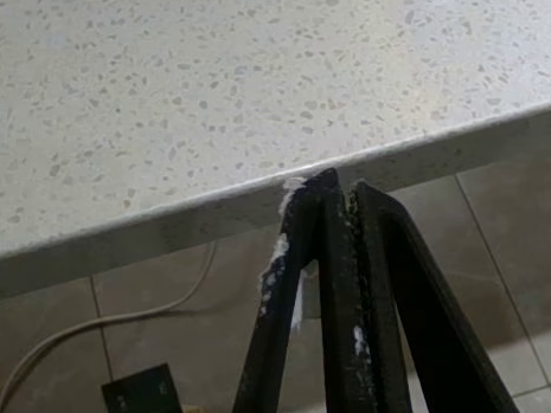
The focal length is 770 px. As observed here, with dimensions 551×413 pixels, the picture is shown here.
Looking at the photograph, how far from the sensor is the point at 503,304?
3.880 ft

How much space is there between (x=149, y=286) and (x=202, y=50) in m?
0.92

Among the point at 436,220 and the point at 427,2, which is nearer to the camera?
the point at 427,2

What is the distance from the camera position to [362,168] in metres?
0.30

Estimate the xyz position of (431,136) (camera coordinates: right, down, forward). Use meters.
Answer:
(0.061, -0.027, 0.305)

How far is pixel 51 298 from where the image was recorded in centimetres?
119.8

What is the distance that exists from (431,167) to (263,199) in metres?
0.07

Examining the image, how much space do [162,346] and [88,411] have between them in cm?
14.2

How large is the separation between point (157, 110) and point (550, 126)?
0.16 metres

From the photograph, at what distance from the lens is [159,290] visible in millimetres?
1207

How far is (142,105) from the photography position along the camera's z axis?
0.31 m

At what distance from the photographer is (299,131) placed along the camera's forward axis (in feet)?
1.00

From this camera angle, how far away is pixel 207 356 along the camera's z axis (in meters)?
1.16

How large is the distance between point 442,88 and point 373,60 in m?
0.03

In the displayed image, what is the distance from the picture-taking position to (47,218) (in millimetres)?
290

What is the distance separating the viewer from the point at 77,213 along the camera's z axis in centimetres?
29.0

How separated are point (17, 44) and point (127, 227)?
99 mm

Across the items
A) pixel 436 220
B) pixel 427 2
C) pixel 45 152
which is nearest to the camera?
pixel 45 152

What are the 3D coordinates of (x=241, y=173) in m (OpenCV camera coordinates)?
(-0.013, -0.013, 0.297)

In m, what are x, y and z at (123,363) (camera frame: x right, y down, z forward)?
(-0.226, 0.235, 1.150)

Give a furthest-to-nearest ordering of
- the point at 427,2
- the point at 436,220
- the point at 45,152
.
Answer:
the point at 436,220, the point at 427,2, the point at 45,152
